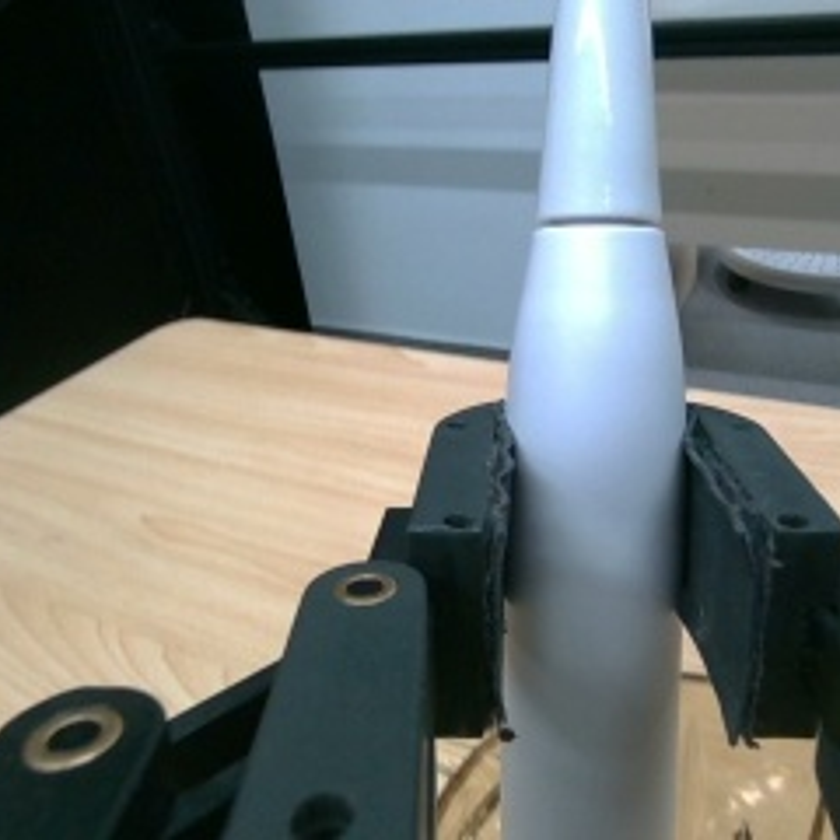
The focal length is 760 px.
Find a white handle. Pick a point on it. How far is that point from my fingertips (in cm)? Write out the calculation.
Where the fingertips would meet: at (586, 478), depth ~ 11.2 cm
White handle: at (593, 526), depth ~ 9.4 cm
Forward = object depth - fingertip depth = 9.4 - 11.2 = -1.8 cm
Right of the fingertips ~ -0.1 cm
Down from the fingertips ~ 0.5 cm
Distance = sqrt(forward**2 + right**2 + down**2) = sqrt((-1.8)**2 + (-0.1)**2 + 0.5**2) = 1.9 cm
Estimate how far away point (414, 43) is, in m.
1.031
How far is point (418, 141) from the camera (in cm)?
138.8
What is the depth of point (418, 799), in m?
0.049
